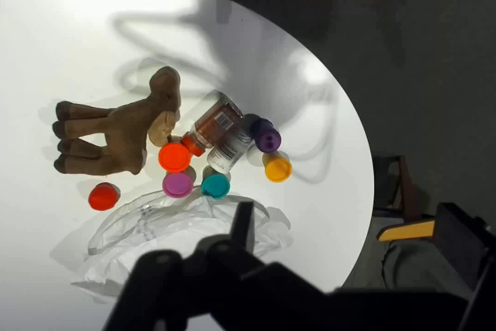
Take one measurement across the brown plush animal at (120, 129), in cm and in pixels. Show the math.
True size: about 19.3 cm
Opposite edges: (59, 151), (179, 110)
Size in pixels = sqrt((179 - 59)^2 + (151 - 110)^2) = 127 px
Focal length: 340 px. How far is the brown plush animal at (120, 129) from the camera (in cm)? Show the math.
Distance = focal length * true size / size in pixels = 340 * 19.3 / 127 = 51.7 cm
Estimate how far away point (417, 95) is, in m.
1.582
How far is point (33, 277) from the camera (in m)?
0.645
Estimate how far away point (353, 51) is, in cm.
140.3
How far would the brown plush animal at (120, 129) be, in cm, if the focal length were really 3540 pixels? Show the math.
Distance = focal length * true size / size in pixels = 3540 * 19.3 / 127 = 538.0 cm
